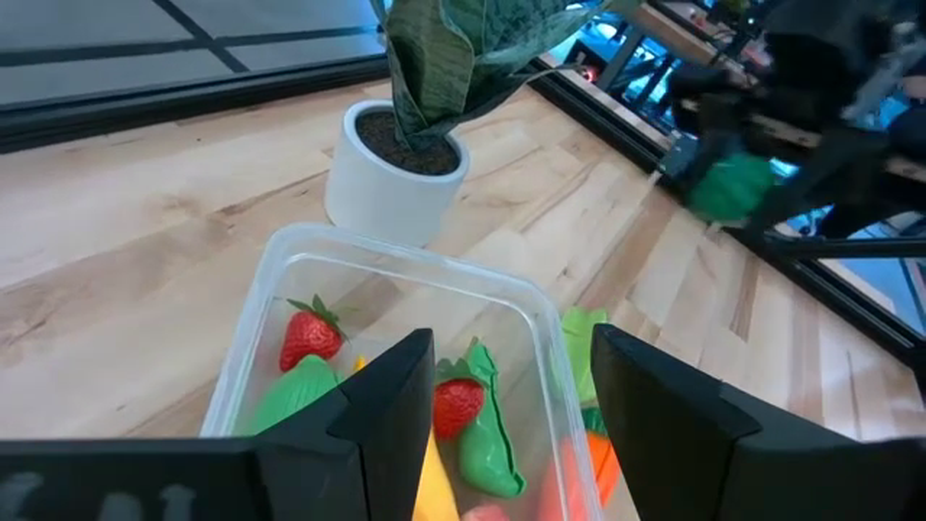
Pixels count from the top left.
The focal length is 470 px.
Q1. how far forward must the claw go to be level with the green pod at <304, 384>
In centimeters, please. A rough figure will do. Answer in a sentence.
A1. In the gripper's forward direction, the gap from the tips to the green pod at <304, 384> measures 9 cm.

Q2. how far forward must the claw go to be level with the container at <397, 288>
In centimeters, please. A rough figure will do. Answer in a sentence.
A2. In the gripper's forward direction, the gap from the tips to the container at <397, 288> measures 16 cm.

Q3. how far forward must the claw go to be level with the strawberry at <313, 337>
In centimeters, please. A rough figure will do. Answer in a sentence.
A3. In the gripper's forward direction, the gap from the tips to the strawberry at <313, 337> measures 12 cm.

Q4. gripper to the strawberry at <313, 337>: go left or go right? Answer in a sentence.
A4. Compared with the jaws, the strawberry at <313, 337> is off to the left.

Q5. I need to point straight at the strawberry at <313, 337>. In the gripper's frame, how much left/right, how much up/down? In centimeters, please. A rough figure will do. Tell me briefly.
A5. You'd move 9 cm to the left and 7 cm down.

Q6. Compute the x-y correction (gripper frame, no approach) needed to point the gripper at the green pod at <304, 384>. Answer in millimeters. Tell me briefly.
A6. Move 88 mm to the left and 74 mm down.

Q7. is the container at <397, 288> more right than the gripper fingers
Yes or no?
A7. No

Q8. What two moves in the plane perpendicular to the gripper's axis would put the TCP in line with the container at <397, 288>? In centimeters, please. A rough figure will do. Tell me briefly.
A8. You'd move 5 cm to the left and 5 cm down.

